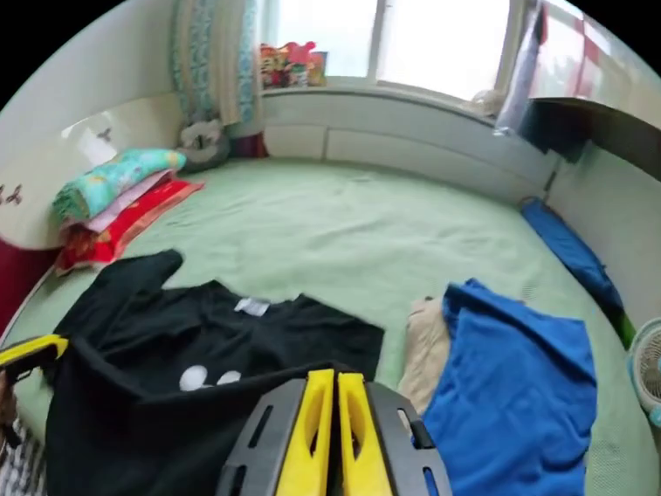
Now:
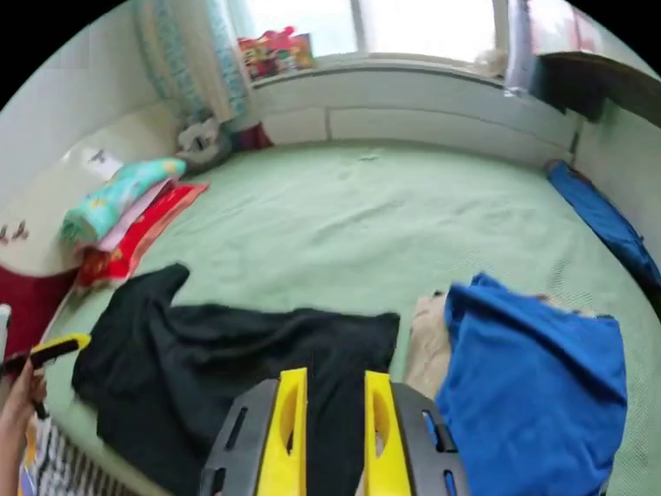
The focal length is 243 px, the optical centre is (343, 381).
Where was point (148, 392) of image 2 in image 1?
[132, 372]
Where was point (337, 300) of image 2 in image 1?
[335, 298]
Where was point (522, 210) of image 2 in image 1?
[497, 239]
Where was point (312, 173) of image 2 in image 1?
[307, 186]
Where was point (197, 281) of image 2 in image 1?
[192, 269]
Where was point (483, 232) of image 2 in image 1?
[463, 254]
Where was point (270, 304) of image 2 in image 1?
[269, 296]
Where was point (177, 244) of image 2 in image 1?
[170, 233]
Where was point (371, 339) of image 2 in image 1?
[365, 336]
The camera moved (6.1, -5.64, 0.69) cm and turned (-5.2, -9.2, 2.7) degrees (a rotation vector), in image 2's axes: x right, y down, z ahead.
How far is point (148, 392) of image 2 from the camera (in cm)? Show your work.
Match in image 1: (132, 372)
Lens distortion: too large to triangulate
Depth by eye ≈ 40.1 cm
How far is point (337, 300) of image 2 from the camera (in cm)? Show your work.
Match in image 1: (335, 298)
Lens distortion: small
Without the rotation = (335, 298) rotated by (5.2, 9.2, -2.7) degrees = (370, 271)
Disparity in x = 370 - 337 = 33 px
Pixels from centre = 370 - 343 = 27 px
Depth = (focal length · move right - pixels from centre · move ahead) / disparity = (243 · 6.1 - 27 · 0.69) / 33 = (1482.3 - 18.63) / 33 = 1463.67 / 33 = 44.4 cm
